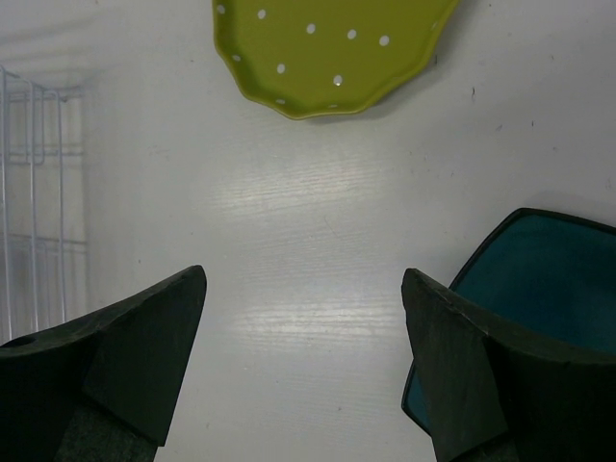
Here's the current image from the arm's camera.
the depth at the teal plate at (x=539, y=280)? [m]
0.236 metres.
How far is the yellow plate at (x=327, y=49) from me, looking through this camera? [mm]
286 millimetres.
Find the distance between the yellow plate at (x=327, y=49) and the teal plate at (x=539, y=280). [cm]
22.0 centimetres.
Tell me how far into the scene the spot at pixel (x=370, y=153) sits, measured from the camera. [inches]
11.4 inches.
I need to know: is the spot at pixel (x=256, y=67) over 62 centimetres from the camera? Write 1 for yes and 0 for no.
0
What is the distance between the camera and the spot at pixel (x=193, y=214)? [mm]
357 millimetres.
